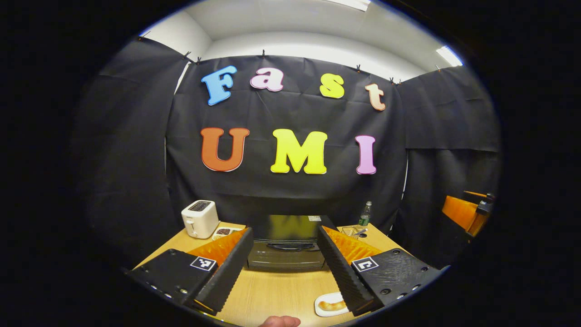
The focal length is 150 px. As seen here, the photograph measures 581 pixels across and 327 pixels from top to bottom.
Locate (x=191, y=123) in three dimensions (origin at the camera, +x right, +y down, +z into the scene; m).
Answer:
(-0.579, -0.296, 0.682)

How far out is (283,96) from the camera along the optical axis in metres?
0.751

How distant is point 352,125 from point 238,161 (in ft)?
2.361

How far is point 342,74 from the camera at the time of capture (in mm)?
778

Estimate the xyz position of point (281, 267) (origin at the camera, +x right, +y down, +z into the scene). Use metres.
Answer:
(-0.025, 0.347, 0.341)

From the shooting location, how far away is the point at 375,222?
2.680 feet

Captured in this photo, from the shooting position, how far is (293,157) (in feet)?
2.557

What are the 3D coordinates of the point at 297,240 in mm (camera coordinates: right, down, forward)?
(22, 220, 340)

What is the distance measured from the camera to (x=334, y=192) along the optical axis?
79.9 centimetres

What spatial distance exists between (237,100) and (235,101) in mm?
12

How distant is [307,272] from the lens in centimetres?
34.1

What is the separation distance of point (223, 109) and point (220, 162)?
34.6 centimetres

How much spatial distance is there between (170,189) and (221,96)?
70.4cm

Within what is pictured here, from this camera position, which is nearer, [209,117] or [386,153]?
[209,117]

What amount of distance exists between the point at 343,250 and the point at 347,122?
87.1 cm

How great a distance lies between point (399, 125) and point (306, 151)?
724 mm

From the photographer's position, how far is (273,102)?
0.747m

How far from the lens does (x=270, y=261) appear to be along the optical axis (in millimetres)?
335

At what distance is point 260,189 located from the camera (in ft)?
2.484
